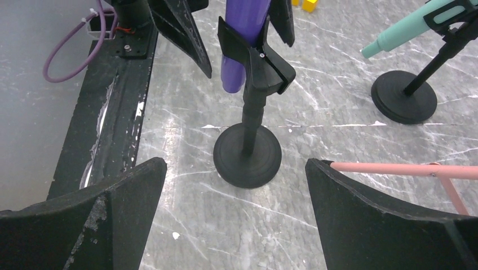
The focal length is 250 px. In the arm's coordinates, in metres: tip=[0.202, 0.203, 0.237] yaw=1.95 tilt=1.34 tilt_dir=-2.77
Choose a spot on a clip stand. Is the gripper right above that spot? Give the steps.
Clip stand: pixel (248, 152)
Spot straight below the gripper: (234, 219)
Gap right in the picture ≈ 0.019 m
Gap up in the picture ≈ 0.093 m
Picture right, in the arm's axes = (cos(yaw), sin(yaw)) = (cos(1.95), sin(1.95)) = (-0.370, 0.929)
Picture up, in the arm's axes = (-sin(yaw), cos(yaw)) = (-0.929, -0.370)
Move = gap right × picture right + gap up × picture up = 0.019 × (-0.370, 0.929) + 0.093 × (-0.929, -0.370) = (-0.093, -0.017) m
Goal = tip + move = (0.202, 0.203) + (-0.093, -0.017) = (0.109, 0.186) m
Length of the move = √((-0.093)² + (-0.017)²) = 0.095 m
Lined up (within 0.02 m)? 0.095 ≥ 0.02, so no
